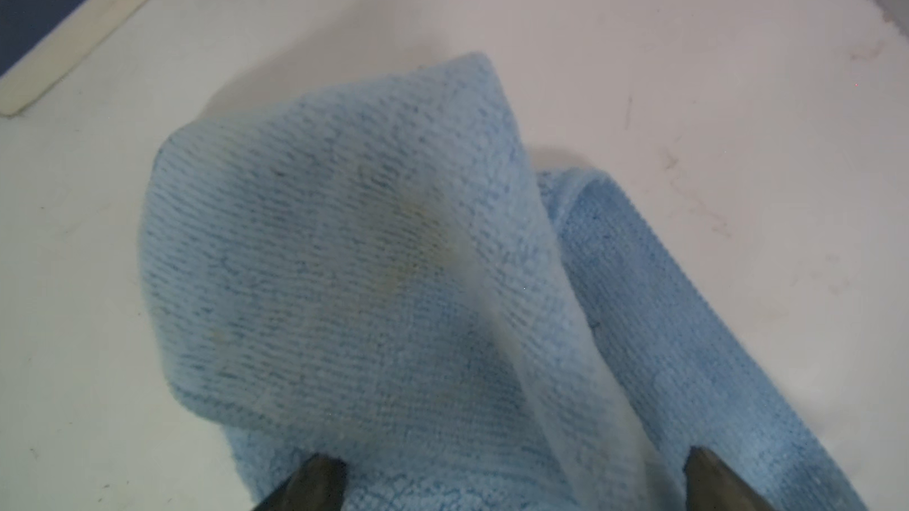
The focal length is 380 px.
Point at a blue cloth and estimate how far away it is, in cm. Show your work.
Pixel: (430, 313)
Edges: (349, 487), (659, 244)
Size in the image = √((659 − 349)² + (487 − 244)²) = 394 px
Real size ≈ 10.4 cm
Distance from the camera = focal length × real size ÷ size in the image = 380 × 10.4 ÷ 394 = 10.0 cm
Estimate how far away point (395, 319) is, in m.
0.10
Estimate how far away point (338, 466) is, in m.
0.09
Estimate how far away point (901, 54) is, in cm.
11.2
